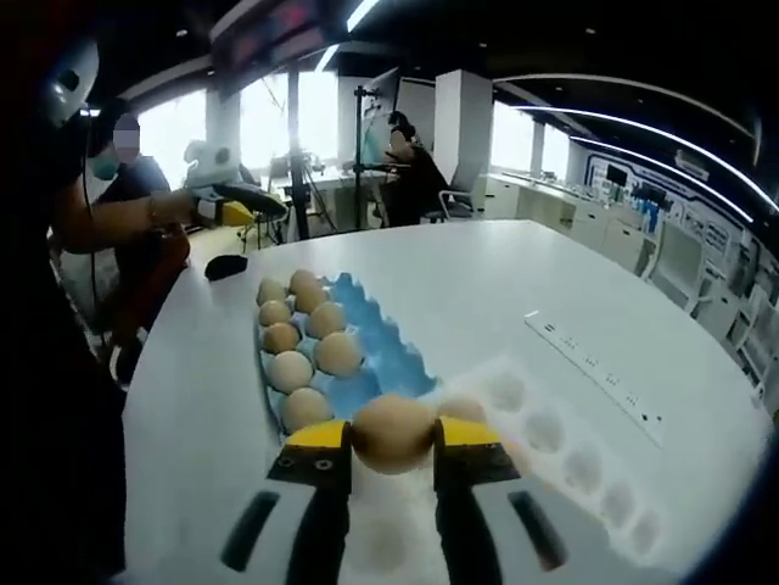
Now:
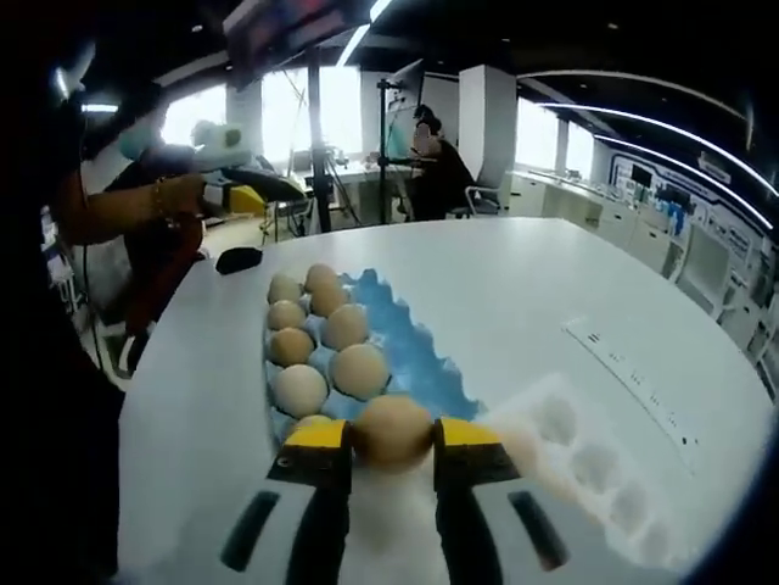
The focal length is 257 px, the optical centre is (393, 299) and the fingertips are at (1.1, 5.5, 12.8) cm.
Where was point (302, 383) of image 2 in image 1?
[292, 365]
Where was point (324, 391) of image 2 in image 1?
[310, 372]
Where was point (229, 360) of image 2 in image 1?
[224, 355]
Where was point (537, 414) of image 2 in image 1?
[490, 389]
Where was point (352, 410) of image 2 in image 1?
[335, 386]
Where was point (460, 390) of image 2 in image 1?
[422, 369]
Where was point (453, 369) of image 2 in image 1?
[415, 352]
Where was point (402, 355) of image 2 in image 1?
[373, 342]
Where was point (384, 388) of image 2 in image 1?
[358, 367]
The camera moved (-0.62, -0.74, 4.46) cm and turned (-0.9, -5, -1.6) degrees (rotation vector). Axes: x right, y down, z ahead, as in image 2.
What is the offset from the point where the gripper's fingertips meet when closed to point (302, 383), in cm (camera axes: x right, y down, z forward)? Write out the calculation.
Same point in image 1: (292, 365)
Lens distortion: small
Without the rotation = (292, 365) rotated by (0.9, 5, 1.6) degrees = (316, 356)
Disparity in y = 356 - 383 = -27 px
Pixels from centre = 356 - 299 = 57 px
Depth = (focal length × move down - pixels from centre × move ahead) / disparity = (257 × (-0.74) - 57 × 4.46) / (-27) = (-190.18 - 254.22) / (-27) = -444.4 / (-27) = 16.5 cm
Right of the camera ≈ -6.4 cm
Down from the camera ≈ 5.8 cm
From the fingertips = (right, down, depth) - fingertips = (-6.4, 5.8, 16.5) - (1.1, 5.5, 12.8) = (-7.5, 0.3, 3.7) cm
Would closing now pinch that exact spot? no
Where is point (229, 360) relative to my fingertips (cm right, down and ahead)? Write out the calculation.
Same point in image 1: (224, 355)
Lens distortion: too large to triangulate
Depth ≈ 23.3 cm
Right of the camera ≈ -18.0 cm
Down from the camera ≈ 6.6 cm
From the fingertips = (right, down, depth) - fingertips = (-18.0, 6.6, 23.3) - (1.1, 5.5, 12.8) = (-19.1, 1.1, 10.5) cm
Would closing now pinch that exact spot? no
